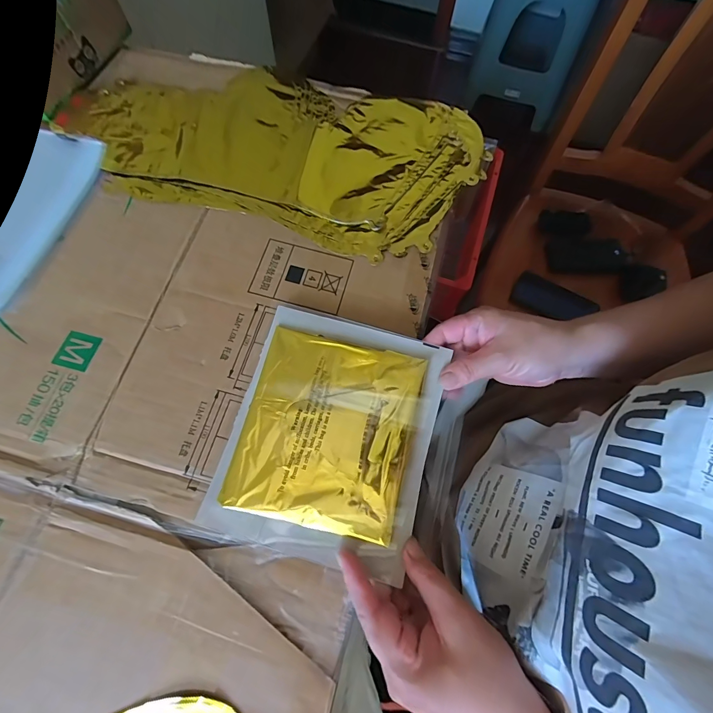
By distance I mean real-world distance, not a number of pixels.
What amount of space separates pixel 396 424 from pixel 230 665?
0.681ft

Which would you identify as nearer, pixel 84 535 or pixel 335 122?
pixel 84 535

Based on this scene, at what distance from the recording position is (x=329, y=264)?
362 millimetres

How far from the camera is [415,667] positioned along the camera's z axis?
0.211 metres

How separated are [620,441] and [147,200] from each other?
0.470m

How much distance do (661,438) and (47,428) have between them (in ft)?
1.443

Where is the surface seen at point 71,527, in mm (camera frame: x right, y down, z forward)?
(-221, 133, 278)

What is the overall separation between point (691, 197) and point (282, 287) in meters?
0.986

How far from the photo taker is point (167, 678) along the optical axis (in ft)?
0.813

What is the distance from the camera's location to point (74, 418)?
305 mm

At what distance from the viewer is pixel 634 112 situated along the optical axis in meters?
0.758

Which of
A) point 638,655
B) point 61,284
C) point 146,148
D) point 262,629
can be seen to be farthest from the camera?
point 146,148

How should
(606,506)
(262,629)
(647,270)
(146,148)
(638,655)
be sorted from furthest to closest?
(647,270) → (146,148) → (262,629) → (606,506) → (638,655)

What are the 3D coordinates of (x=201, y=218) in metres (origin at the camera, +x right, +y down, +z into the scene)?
(-0.162, -0.145, 0.375)

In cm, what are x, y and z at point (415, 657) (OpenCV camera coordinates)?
(3.5, 18.0, 21.4)

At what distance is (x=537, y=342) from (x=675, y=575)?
0.161 metres

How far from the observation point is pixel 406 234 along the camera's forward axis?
37.8cm

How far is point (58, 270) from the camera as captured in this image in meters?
0.352

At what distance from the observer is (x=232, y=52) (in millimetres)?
1057

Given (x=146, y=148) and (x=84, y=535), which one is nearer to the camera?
(x=84, y=535)

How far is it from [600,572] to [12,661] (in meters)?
0.383

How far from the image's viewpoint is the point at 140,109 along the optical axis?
420 millimetres
